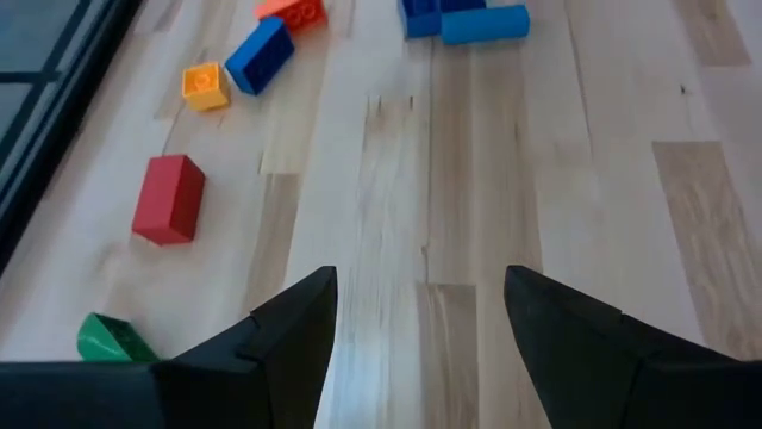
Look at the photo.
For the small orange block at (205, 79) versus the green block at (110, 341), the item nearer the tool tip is the green block.
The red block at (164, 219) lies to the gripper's left.
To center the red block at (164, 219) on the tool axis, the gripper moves 6.4 inches to the left and 1.4 inches down.
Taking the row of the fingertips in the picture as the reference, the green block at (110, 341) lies below it.
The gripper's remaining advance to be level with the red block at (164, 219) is 6.0 inches.
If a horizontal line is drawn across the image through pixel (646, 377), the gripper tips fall above it.
